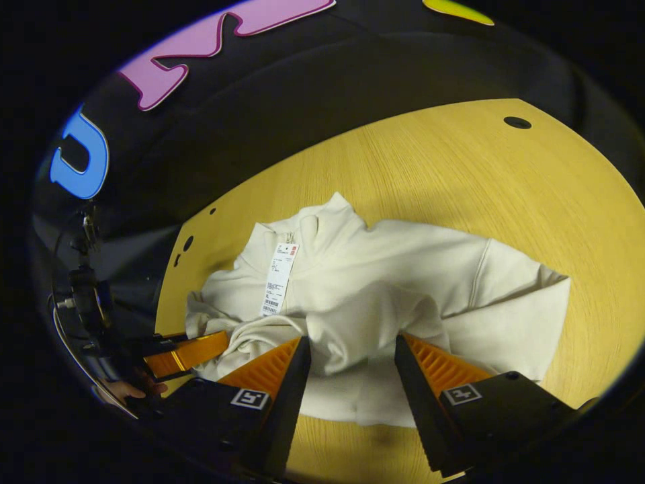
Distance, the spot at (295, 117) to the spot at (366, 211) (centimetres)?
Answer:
~25 centimetres
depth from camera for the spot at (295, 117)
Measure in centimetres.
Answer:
Depth: 34 centimetres.
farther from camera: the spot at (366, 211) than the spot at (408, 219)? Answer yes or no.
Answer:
Yes
